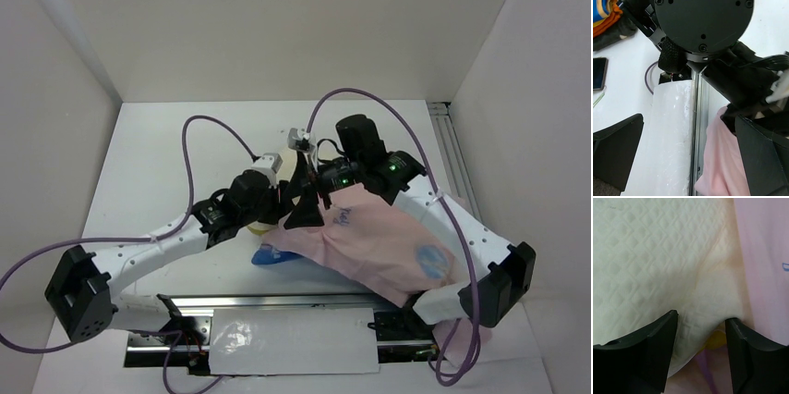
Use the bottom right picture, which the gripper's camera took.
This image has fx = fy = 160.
The camera is separated from the pillow at pixel (637, 259) by 5.6 in.
For alignment with the pillow at pixel (637, 259), the direction of travel is left.
